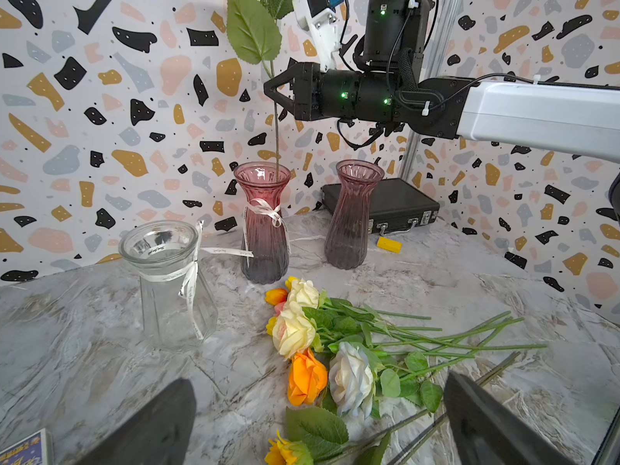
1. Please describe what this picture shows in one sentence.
A robotic arm holds a leafy stem above a ribboned pink vase on a marble-patterned table, with other vases, loose flowers and a black case nearby.
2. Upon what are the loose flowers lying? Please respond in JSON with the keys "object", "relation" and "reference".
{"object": "loose flowers", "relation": "on", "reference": "marble-patterned table"}
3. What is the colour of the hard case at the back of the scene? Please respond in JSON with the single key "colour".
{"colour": "black"}
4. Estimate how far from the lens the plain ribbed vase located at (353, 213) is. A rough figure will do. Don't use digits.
Five hundred forty-four millimetres
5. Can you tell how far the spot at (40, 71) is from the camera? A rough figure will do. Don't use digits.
Four hundred two millimetres
